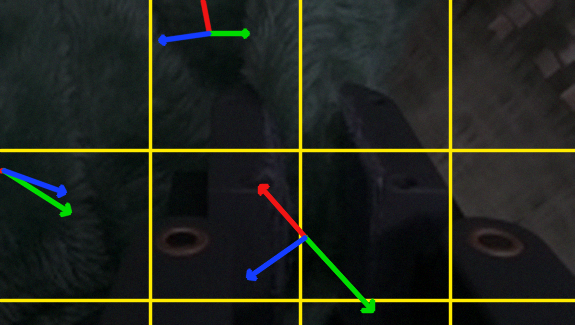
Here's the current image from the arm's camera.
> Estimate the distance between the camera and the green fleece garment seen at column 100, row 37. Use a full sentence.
The camera is 11.5 centimetres from the green fleece garment seen at column 100, row 37.
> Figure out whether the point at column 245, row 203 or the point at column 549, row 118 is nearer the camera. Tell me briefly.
The point at column 245, row 203 is nearer.
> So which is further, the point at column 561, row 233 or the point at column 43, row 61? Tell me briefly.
It would be the point at column 561, row 233.
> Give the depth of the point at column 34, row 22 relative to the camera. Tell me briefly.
It's roughly 11.8 centimetres from the lens.
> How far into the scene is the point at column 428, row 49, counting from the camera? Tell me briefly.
Close to 19.1 centimetres.
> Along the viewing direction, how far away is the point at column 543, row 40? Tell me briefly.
Around 17.6 centimetres.
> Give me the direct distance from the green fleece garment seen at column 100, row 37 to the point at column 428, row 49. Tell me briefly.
Around 10.7 centimetres.
